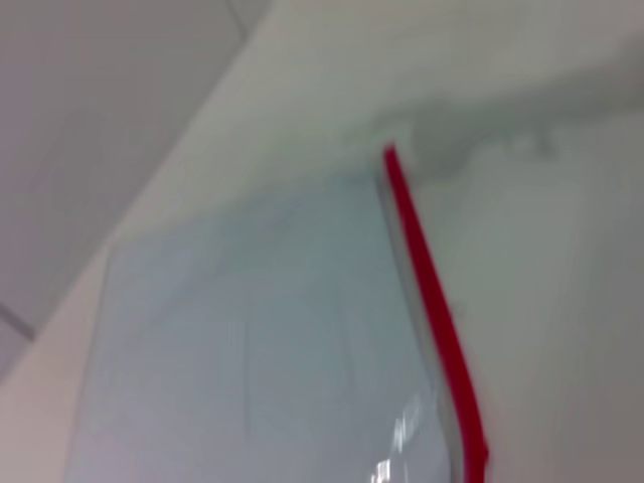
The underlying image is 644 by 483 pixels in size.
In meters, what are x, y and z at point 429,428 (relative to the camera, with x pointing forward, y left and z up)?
(0.302, -0.056, -0.090)

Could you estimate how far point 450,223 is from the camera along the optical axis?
15.10 inches

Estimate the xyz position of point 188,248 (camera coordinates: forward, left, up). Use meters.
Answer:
(0.469, 0.097, -0.003)

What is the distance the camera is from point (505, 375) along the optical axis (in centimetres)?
30.4

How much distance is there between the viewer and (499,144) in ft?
1.389

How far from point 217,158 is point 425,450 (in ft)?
1.096

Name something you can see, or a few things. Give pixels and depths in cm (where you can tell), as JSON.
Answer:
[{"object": "bag", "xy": [252, 341], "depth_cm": 38.0}, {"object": "zipper", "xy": [433, 302]}]

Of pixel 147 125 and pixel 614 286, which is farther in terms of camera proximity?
pixel 147 125

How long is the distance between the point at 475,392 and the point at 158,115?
39.7 cm

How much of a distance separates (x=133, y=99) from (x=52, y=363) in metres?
0.237

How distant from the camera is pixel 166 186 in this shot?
21.44 inches

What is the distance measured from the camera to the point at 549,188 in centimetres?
37.8

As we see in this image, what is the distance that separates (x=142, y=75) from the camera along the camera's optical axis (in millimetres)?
549

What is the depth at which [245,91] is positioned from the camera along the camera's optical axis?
24.37 inches

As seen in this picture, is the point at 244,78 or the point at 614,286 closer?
the point at 614,286

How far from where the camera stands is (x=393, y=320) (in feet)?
1.151

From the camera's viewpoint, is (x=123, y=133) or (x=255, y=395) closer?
(x=255, y=395)

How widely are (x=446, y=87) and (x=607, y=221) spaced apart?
19.5cm
